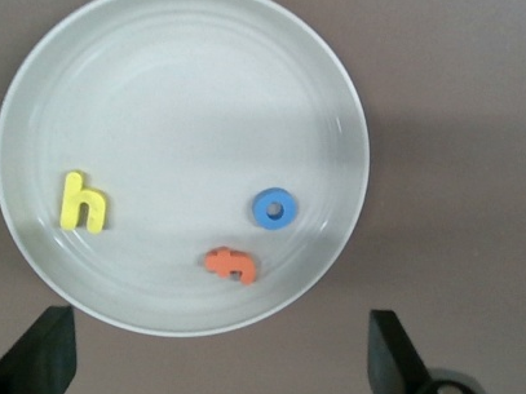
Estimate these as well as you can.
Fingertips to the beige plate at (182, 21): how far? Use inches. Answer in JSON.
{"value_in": 6.3}
